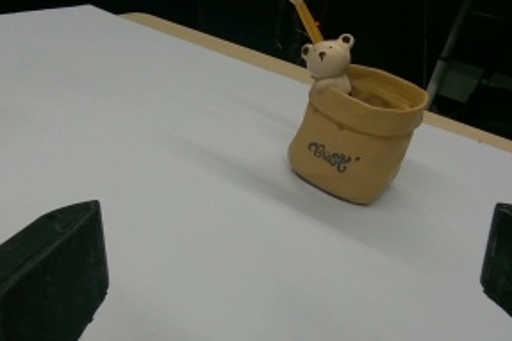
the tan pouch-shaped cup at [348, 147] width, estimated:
71 millimetres
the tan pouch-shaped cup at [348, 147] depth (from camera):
256 millimetres
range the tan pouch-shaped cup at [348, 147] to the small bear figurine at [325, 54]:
61 millimetres
